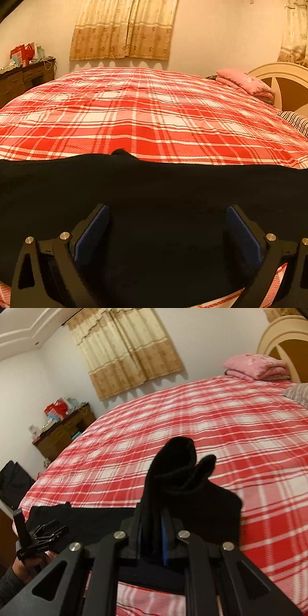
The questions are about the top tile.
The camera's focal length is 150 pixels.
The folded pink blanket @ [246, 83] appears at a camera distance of 994mm.
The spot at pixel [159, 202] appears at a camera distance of 127mm.
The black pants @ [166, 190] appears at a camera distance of 138mm.
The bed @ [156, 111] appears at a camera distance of 324mm.
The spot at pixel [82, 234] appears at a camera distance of 72mm.
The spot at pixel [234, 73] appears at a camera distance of 1134mm.
